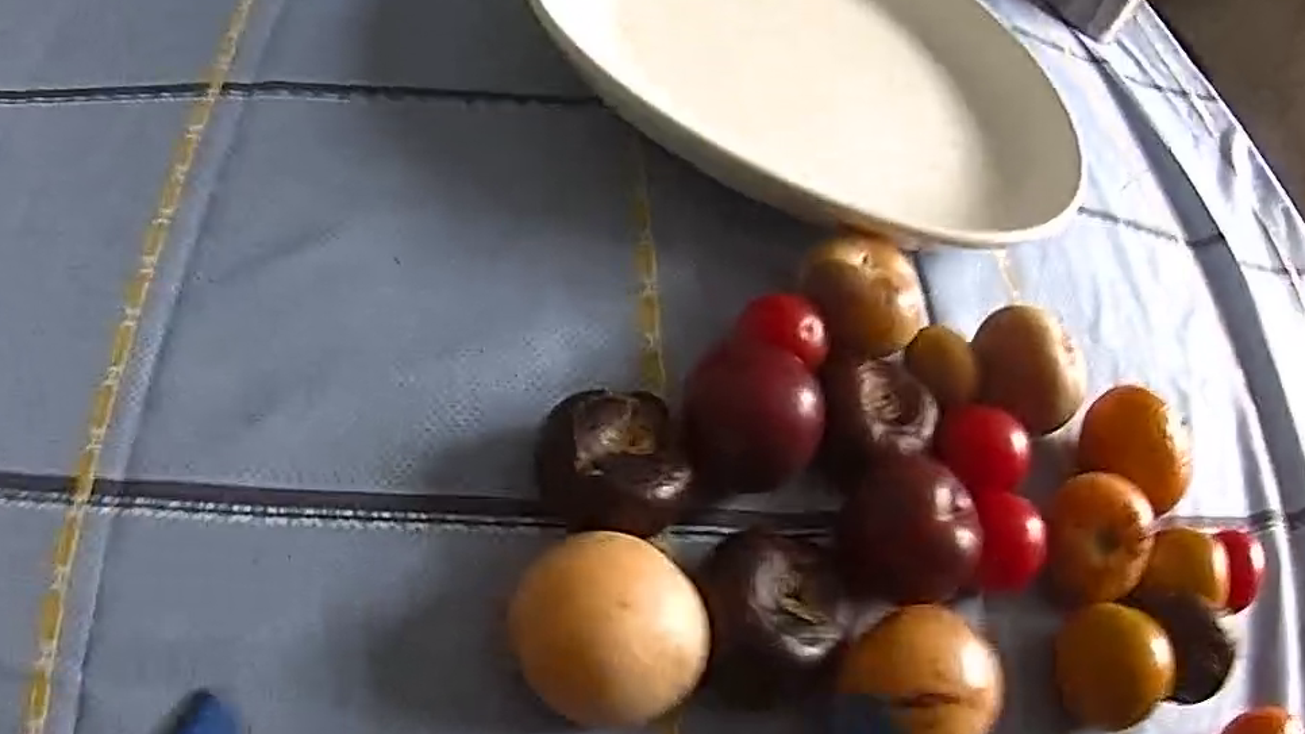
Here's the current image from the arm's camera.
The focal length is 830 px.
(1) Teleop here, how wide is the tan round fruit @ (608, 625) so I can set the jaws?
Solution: About 0.042 m
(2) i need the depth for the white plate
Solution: About 0.317 m
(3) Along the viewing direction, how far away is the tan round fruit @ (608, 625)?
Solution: About 0.176 m
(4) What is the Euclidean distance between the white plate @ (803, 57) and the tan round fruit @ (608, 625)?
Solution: About 0.278 m
